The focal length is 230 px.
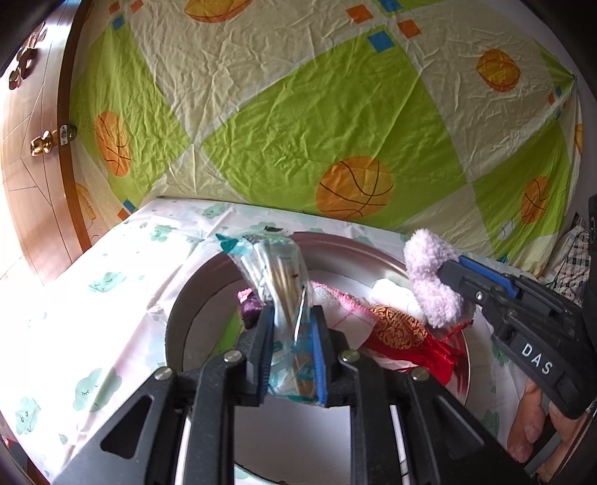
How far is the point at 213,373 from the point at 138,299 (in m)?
0.230

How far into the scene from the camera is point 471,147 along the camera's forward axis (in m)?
0.309

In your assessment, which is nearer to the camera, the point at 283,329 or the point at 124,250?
the point at 283,329

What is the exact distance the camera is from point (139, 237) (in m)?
0.333

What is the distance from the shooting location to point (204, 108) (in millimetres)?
326

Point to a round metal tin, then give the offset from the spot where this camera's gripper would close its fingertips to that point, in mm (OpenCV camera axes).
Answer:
(178,317), offset (-92, 16, 34)

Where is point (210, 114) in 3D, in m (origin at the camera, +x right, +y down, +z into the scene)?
(-0.146, -0.253, 0.334)

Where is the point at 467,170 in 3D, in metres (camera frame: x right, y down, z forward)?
(0.359, -0.173, 0.340)

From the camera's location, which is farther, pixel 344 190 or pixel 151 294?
pixel 344 190

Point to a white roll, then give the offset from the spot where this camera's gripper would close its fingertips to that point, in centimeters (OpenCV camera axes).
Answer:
(392, 294), offset (11.6, 1.1, 11.1)

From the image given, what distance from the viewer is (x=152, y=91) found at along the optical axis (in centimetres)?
29.6

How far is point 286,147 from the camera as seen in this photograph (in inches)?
14.42

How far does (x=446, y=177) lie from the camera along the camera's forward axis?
35.9 centimetres

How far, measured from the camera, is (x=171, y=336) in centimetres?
14.7

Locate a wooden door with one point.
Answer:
[33, 149]

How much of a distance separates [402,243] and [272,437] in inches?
16.68

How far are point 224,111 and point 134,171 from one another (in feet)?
0.858

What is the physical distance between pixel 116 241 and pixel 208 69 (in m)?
0.344

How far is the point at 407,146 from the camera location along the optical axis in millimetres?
335

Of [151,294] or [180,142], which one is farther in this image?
[180,142]
